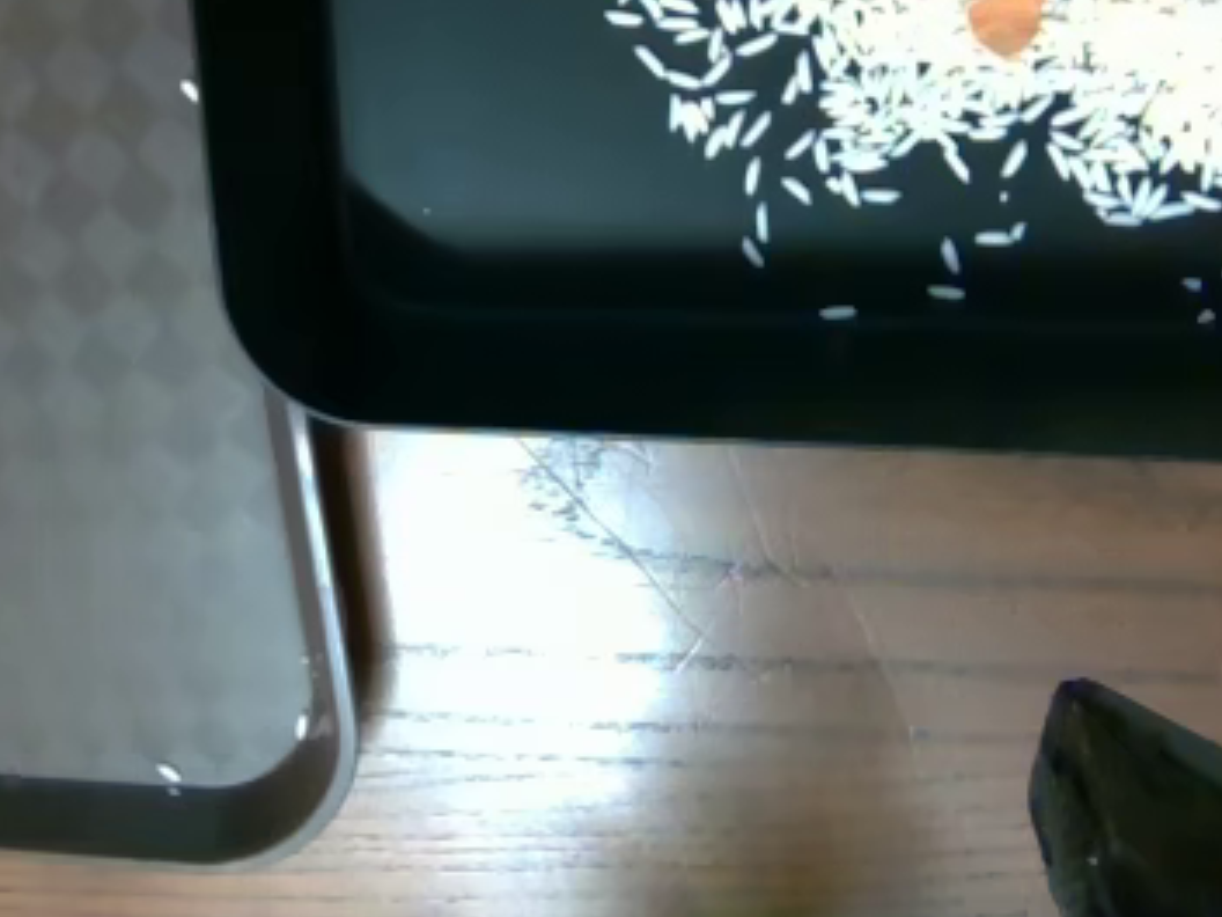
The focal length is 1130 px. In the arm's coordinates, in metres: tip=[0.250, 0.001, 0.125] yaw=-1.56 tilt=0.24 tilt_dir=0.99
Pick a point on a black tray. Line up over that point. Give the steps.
Black tray: at (484, 269)
Spot straight below the gripper: (589, 378)
Gap right in the image ≈ -0.024 m
Gap up in the image ≈ 0.015 m
Image right, in the arm's axes = (cos(yaw), sin(yaw)) = (cos(-1.56), sin(-1.56)) = (0.011, -1.000)
Image up, in the arm's axes = (-sin(yaw), cos(yaw)) = (1.000, 0.011)
Move = gap right * image right + gap up * image up = -0.024 * (0.011, -1.000) + 0.015 * (1.000, 0.011) = (0.015, 0.024) m
New position = tip + move = (0.250, 0.001) + (0.015, 0.024) = (0.265, 0.025) m
Distance to move = sqrt(0.015^2 + 0.024^2) = 0.028 m
Lined up to begin with (within 0.02 m)? 0.028 >= 0.02, so no
